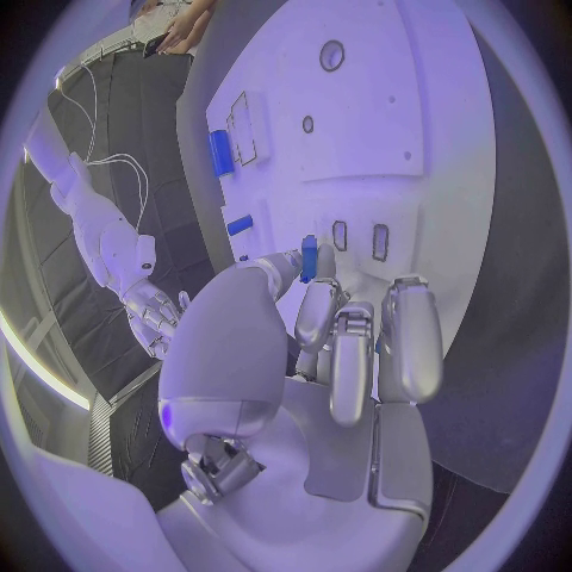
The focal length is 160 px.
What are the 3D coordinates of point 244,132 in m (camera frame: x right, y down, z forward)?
(-0.051, -0.148, 0.154)

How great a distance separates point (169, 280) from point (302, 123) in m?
1.122

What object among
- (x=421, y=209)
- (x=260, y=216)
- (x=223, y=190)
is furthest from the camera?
(x=223, y=190)

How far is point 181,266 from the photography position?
94.9 centimetres

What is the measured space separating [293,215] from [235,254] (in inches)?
7.87

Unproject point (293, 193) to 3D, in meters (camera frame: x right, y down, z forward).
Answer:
(0.006, -0.082, 0.162)

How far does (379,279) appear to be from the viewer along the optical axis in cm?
13.0

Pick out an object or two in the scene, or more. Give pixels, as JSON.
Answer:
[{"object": "small blue peg", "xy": [310, 255]}]

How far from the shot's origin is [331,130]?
0.099 m

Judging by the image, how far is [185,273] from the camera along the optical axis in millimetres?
984

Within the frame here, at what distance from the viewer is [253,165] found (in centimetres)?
19.2

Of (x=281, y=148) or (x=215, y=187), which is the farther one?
(x=215, y=187)

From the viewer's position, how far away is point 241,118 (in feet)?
0.482

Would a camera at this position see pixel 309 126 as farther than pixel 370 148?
Yes

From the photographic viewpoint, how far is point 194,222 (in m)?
0.937

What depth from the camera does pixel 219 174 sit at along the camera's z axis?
21.5cm

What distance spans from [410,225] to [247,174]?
213mm

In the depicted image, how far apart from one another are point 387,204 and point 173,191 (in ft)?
3.605
